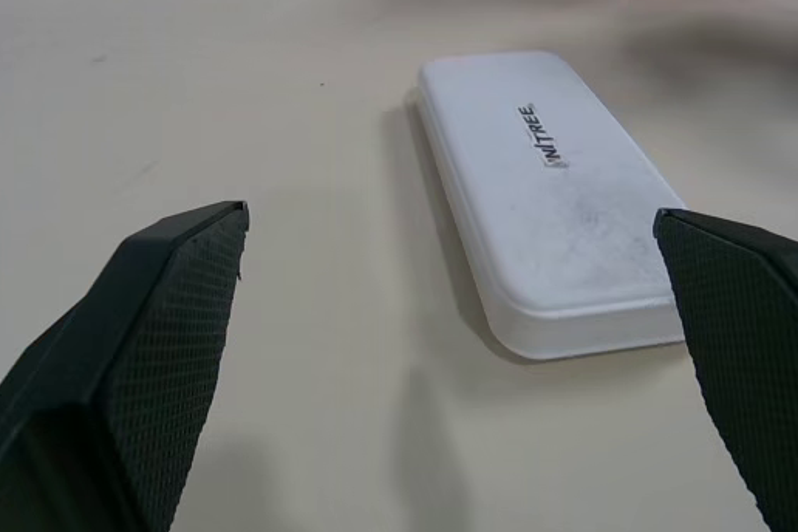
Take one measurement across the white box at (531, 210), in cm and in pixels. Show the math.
Real span ≈ 8.2 cm
Opposite edges: (460, 234), (656, 168)
Span in the image = sqrt((656 - 460)^2 + (234 - 168)^2) = 207 px
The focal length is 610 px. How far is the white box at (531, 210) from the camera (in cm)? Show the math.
Depth = focal length * real span / span in the image = 610 * 8.2 / 207 = 24.2 cm
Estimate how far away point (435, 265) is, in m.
0.25
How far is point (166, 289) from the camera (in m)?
0.07
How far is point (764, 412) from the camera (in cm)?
7.3
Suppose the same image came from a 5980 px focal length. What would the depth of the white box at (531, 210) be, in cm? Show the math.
Depth = focal length * real span / span in the image = 5980 * 8.2 / 207 = 236.9 cm
